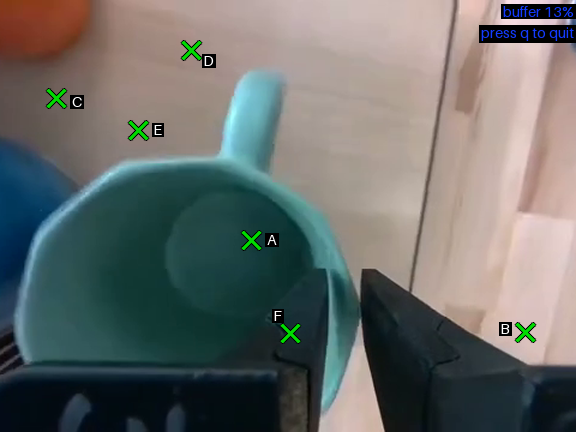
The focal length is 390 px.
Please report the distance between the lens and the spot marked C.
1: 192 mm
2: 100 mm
1: 192 mm
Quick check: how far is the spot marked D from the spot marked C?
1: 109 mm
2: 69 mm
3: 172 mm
2: 69 mm
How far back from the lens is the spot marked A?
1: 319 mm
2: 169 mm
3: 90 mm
2: 169 mm
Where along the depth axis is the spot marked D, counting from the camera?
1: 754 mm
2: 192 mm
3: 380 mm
2: 192 mm
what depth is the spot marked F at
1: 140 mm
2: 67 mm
2: 67 mm
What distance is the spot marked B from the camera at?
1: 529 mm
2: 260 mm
2: 260 mm
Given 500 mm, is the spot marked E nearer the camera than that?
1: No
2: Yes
2: Yes
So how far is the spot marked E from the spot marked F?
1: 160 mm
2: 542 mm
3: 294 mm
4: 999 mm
1: 160 mm
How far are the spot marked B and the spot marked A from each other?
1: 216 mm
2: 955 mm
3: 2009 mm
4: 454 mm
1: 216 mm
